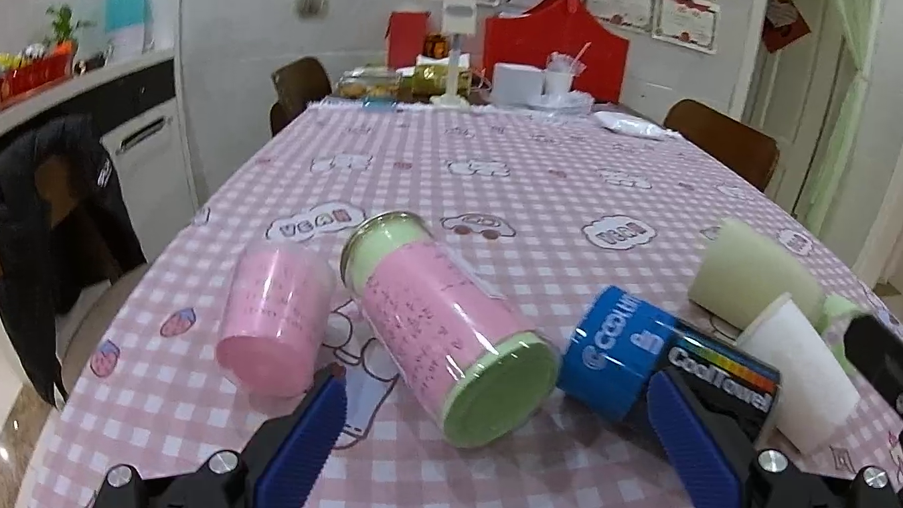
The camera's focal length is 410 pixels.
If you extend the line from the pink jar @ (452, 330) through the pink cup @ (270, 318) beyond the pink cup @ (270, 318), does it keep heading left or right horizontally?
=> left
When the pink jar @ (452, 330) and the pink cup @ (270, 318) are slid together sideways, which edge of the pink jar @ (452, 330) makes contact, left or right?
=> left
